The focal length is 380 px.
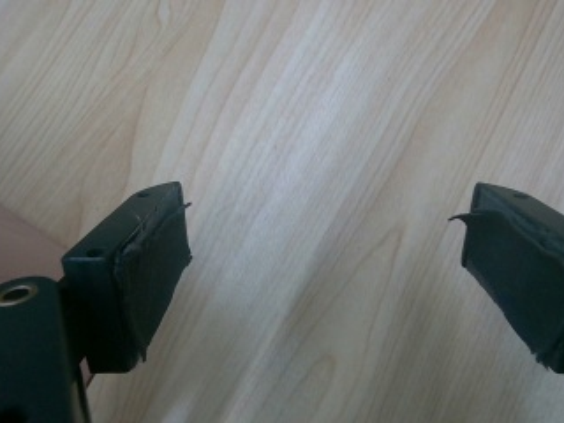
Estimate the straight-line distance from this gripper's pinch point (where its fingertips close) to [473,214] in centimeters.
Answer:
3.9

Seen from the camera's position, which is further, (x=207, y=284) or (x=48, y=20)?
(x=48, y=20)

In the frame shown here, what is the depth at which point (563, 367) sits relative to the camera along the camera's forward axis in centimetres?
7.3

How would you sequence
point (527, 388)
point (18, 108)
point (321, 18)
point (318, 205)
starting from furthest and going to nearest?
point (18, 108), point (321, 18), point (318, 205), point (527, 388)

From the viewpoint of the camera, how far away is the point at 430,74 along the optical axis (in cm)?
14.8

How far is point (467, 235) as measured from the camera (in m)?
0.11

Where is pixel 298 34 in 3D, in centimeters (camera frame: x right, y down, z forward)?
(0.8, -8.0, 17.2)

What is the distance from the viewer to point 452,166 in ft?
0.44

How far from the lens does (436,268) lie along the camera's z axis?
125 millimetres

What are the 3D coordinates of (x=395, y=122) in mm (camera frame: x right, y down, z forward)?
(44, -34, 145)

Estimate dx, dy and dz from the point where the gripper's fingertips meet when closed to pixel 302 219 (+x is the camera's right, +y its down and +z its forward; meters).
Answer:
(-0.007, 0.001, 0.032)

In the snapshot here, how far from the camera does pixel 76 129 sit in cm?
19.1

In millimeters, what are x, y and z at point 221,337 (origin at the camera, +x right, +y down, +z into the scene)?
(-22, 45, 137)

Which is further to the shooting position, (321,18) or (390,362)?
(321,18)

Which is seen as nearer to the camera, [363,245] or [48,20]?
[363,245]

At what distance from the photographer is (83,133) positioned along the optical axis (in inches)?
7.43

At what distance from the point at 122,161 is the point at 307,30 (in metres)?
0.10

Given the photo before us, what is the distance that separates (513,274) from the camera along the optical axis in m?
0.09

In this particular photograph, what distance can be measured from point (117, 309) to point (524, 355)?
113mm

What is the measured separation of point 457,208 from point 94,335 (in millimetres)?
113

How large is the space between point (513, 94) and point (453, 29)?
0.04 meters

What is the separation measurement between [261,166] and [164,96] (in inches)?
2.56

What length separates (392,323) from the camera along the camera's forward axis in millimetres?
123

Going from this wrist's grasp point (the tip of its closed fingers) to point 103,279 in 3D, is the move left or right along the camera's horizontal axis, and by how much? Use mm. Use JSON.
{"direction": "left", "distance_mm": 47}

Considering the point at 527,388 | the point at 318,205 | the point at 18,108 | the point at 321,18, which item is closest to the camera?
the point at 527,388

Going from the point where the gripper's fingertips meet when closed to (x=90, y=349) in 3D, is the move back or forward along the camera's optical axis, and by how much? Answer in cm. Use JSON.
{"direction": "back", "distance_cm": 3.4}
